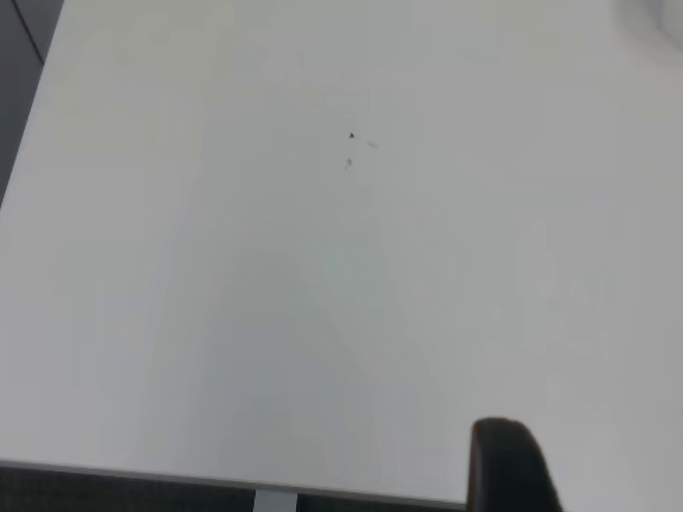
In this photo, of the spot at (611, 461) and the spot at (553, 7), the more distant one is the spot at (553, 7).
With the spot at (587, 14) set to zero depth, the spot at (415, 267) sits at -91 millimeters.
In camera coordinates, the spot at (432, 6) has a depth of 637 millimeters.
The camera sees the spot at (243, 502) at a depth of 1392 millimeters.
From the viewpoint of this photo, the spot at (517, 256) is 540 millimeters away.
